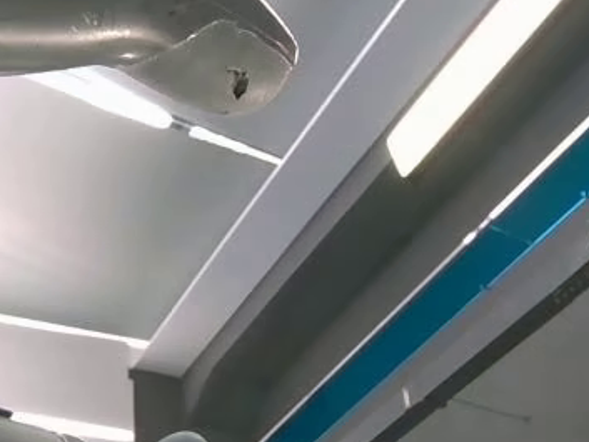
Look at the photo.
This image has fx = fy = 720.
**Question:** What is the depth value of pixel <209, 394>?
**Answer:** Somewhere near 2.39 meters.

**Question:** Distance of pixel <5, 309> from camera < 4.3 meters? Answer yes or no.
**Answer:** yes

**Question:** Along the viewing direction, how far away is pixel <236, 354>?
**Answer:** I'd say 2.34 meters.

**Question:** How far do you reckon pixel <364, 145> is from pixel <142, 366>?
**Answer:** That's roughly 1.03 meters.

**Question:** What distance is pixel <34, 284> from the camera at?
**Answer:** I'd estimate 2.30 meters.

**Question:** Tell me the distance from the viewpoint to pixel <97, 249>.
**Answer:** I'd say 2.28 meters.

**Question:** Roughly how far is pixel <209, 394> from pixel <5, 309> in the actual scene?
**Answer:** Around 0.73 meters.

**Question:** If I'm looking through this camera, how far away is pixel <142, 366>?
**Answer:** The camera is 2.37 meters from pixel <142, 366>.

